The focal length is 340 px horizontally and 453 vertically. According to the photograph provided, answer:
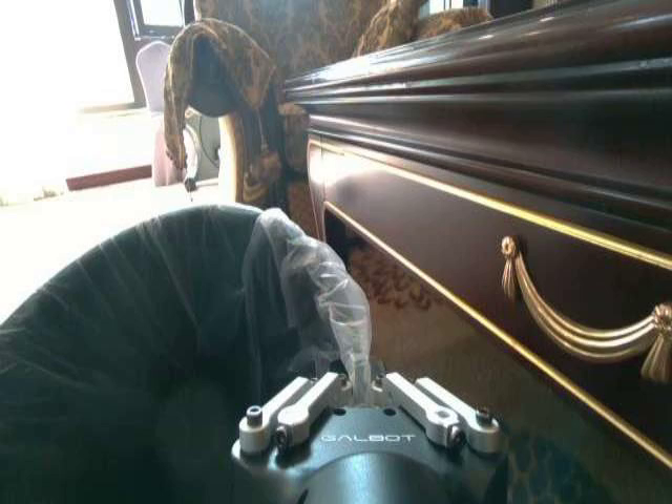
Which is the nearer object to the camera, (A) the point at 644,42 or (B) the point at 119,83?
(A) the point at 644,42

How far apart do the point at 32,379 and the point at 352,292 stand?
183mm

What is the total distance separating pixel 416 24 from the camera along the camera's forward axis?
4.617ft

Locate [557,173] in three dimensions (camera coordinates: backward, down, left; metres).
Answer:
(-0.246, -0.046, -0.157)

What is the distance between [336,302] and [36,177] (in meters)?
3.763

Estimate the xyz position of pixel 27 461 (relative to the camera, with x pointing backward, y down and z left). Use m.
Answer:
(-0.181, 0.081, 0.166)

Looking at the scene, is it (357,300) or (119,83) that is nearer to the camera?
(357,300)

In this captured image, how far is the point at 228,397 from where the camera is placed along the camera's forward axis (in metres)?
0.240

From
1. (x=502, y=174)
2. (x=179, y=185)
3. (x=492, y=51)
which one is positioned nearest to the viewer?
(x=492, y=51)

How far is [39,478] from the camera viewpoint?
0.609 feet

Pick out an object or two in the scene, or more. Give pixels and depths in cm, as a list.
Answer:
- whitish liner bag [315, 289]: 21.9 cm
- dark wooden table [492, 158]: 29.9 cm

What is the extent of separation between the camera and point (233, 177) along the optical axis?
117.8 centimetres

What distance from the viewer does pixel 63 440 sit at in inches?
7.71

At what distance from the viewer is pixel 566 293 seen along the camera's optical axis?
255mm

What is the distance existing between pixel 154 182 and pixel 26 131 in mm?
1090

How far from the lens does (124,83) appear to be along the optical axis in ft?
10.500

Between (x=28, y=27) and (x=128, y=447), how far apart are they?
3.908 m

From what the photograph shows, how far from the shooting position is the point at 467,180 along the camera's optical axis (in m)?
0.335
